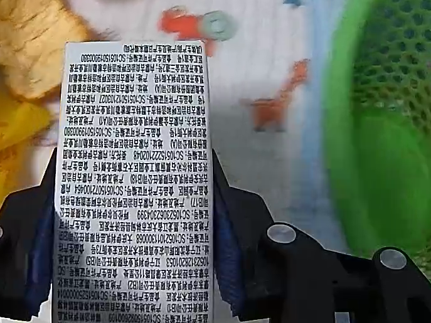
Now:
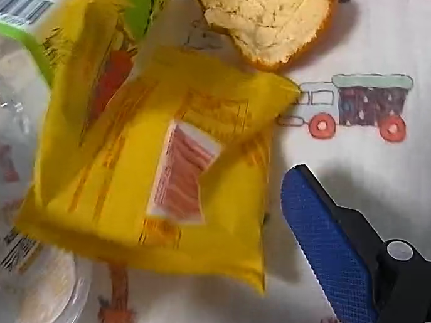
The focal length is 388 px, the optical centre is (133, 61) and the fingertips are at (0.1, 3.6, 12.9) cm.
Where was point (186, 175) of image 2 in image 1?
out of view
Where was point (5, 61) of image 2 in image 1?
out of view
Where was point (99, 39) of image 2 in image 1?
out of view
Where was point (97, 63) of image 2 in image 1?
out of view
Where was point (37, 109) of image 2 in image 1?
out of view
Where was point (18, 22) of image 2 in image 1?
out of view
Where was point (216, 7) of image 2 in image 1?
[4, 45]
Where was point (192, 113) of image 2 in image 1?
out of view
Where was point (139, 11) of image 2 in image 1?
out of view
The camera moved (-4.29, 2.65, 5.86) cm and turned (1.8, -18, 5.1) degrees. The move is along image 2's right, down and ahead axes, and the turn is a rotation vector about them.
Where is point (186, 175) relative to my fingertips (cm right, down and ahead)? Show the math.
Match in image 1: out of view, so can't triangulate
Estimated depth ≈ 11.2 cm
Right of the camera = (x - centre x) × depth / focal length = (186 - 133) × 11.2 / 388 = 1.5 cm
Down from the camera = (y - centre y) × depth / focal length = (175 - 61) × 11.2 / 388 = 3.3 cm
From the fingertips = (right, down, depth) - fingertips = (1.5, 3.3, 11.2) - (0.1, 3.6, 12.9) = (1.4, -0.3, -1.7) cm
Between the fingers? yes
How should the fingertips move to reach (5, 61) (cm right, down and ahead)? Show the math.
Match in image 1: out of view, so can't triangulate
Estimated depth ≈ 11.4 cm
Right of the camera = (x - centre x) × depth / focal length = (5 - 133) × 11.4 / 388 = -3.8 cm
Down from the camera = (y - centre y) × depth / focal length = (61 - 61) × 11.4 / 388 = 0.0 cm
From the fingertips = (right, down, depth) - fingertips = (-3.8, 0.0, 11.4) - (0.1, 3.6, 12.9) = (-3.9, -3.6, -1.5) cm
Between the fingers? no
